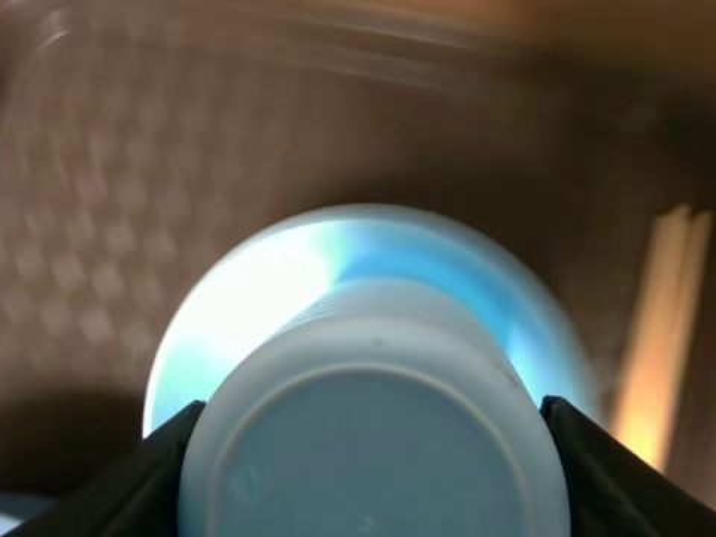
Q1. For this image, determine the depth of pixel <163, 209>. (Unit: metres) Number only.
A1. 0.193

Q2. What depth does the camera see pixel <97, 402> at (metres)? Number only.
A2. 0.191

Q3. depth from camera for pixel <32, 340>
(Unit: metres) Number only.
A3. 0.195

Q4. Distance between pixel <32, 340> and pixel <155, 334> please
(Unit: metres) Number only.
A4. 0.053

